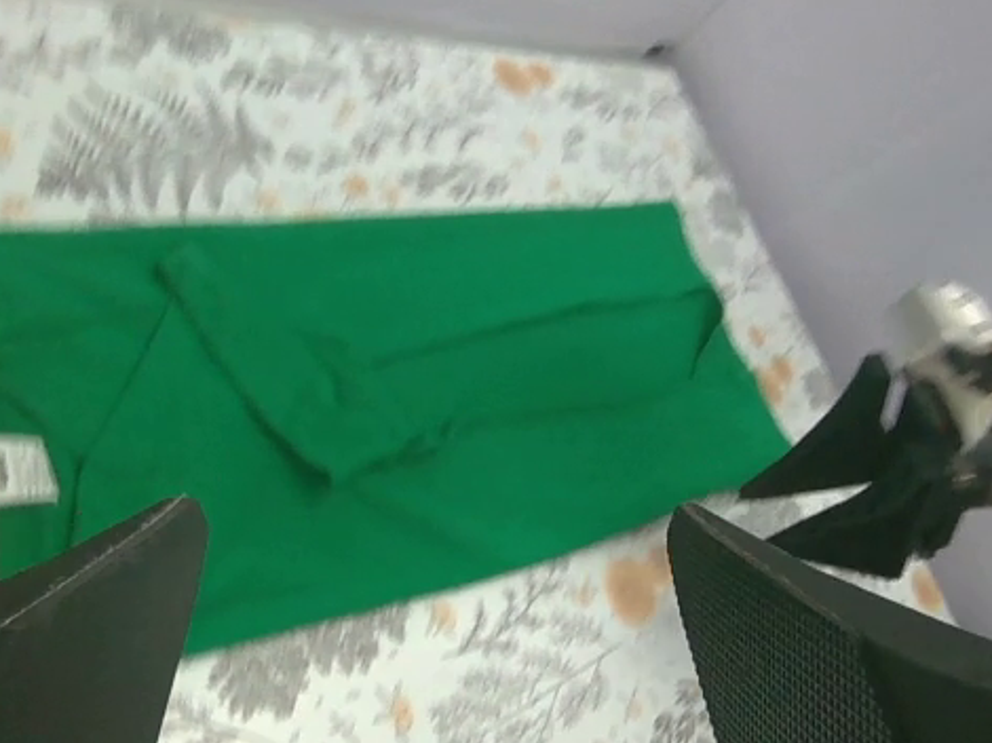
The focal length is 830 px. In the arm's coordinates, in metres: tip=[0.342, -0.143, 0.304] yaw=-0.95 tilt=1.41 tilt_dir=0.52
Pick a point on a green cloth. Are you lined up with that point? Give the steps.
Green cloth: at (404, 408)
Going straight down, the gripper lands at: (97, 726)
Gap right in the image ≈ 0.141 m
Gap up in the image ≈ 0.197 m
Image right, in the arm's axes = (cos(yaw), sin(yaw)) = (cos(-0.95), sin(-0.95)) = (0.582, -0.813)
Image up, in the arm's axes = (-sin(yaw), cos(yaw)) = (0.813, 0.582)
Move = gap right · image right + gap up · image up = 0.141 · (0.582, -0.813) + 0.197 · (0.813, 0.582) = (0.242, 0.000) m
Target = tip + move = (0.342, -0.143) + (0.242, 0.000) = (0.584, -0.143) m
Distance to move = √(0.242² + 0.000²) = 0.242 m
Lined up (within 0.02 m)? 0.242 ≥ 0.02, so no
